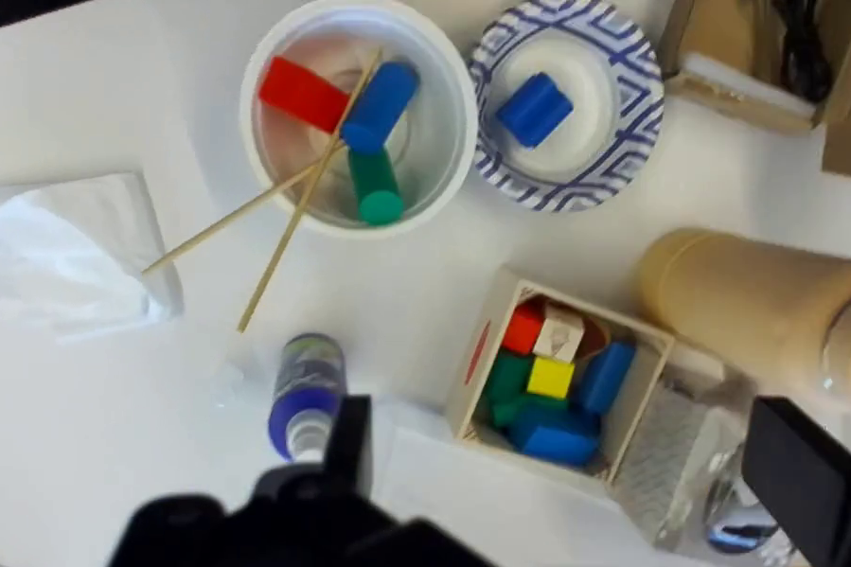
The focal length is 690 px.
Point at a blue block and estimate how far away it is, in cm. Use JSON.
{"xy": [533, 108], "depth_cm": 49.9}
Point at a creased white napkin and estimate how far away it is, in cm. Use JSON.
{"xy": [66, 252], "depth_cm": 48.4}
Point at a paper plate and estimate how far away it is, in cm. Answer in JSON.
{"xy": [631, 132], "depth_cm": 52.0}
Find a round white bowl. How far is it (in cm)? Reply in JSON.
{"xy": [442, 132], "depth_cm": 49.0}
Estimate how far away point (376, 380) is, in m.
0.562
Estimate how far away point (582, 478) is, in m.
0.553
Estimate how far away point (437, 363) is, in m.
0.566
